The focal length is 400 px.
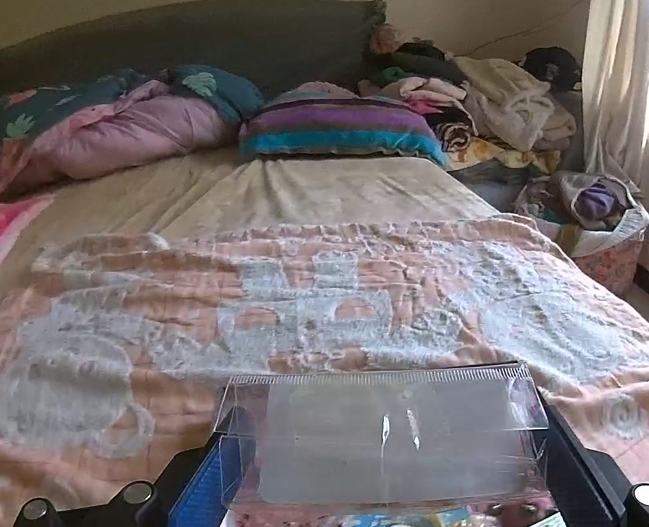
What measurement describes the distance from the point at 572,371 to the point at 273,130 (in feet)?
3.200

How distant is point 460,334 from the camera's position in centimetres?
46.5

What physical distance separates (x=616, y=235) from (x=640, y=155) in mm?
514

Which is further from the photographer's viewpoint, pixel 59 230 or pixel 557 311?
pixel 59 230

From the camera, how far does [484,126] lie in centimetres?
155.7

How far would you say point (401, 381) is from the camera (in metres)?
0.114

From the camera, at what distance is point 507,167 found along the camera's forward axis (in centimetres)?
158.2

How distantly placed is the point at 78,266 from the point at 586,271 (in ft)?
5.194

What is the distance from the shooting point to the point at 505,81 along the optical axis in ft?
5.059

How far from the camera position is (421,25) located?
1.893 m

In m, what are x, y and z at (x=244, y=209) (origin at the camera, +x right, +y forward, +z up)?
(-0.166, 0.811, 0.112)

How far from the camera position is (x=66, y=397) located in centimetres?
36.1

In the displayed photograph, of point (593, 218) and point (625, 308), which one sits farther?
point (593, 218)

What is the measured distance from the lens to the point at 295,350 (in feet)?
1.448

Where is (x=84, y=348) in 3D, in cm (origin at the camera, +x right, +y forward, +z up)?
(-30.5, 42.8, -9.4)

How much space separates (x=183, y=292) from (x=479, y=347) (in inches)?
15.41

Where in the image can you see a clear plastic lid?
(392, 435)

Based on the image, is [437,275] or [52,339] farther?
[437,275]
